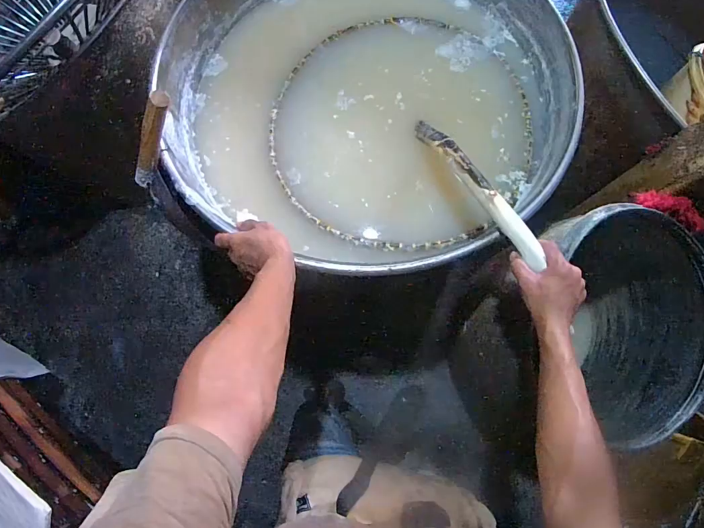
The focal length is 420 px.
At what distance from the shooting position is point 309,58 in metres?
0.806

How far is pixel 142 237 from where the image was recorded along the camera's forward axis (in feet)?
4.403

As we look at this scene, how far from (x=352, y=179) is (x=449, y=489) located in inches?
22.32

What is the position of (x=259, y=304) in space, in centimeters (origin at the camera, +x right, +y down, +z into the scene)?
(-9.6, 4.3, 42.7)

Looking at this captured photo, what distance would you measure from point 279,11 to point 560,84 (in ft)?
2.112

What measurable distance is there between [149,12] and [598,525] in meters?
1.182

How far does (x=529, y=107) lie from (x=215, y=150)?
2.161 feet

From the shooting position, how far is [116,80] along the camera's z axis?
813 millimetres

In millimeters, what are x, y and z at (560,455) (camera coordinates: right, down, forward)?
(210, 204, 356)

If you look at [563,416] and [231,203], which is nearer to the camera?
[563,416]

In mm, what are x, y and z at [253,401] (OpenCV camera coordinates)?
(-79, 112, 315)

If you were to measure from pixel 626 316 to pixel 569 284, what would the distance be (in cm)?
69.6

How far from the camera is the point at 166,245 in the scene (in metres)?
1.373

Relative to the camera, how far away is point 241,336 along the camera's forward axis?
1.225 ft

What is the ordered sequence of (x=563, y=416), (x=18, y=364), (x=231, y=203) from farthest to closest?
1. (x=18, y=364)
2. (x=231, y=203)
3. (x=563, y=416)

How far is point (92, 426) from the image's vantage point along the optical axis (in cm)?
102.0

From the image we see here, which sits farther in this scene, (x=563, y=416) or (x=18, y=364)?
(x=18, y=364)

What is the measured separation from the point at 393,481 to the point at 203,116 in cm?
77.7

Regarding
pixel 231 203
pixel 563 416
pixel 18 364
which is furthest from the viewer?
pixel 18 364

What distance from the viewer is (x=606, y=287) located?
3.540 feet

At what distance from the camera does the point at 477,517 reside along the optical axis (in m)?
0.506

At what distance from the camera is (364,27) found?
0.805m
